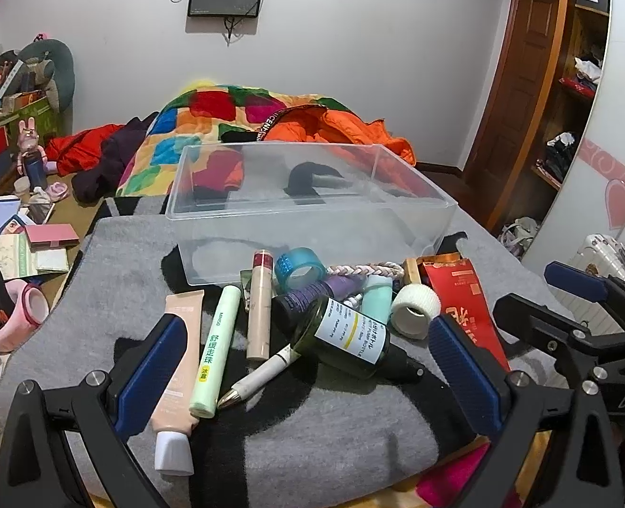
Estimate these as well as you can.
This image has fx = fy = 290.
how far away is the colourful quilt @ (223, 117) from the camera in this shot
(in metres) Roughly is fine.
~0.78m
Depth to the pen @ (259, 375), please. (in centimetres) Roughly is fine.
~17cm
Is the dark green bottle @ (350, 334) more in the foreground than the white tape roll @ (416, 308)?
yes
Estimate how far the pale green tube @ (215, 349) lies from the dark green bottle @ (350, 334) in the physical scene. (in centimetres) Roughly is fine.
~8cm
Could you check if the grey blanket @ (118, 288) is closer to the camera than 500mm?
yes
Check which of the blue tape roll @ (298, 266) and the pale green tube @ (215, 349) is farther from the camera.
the blue tape roll
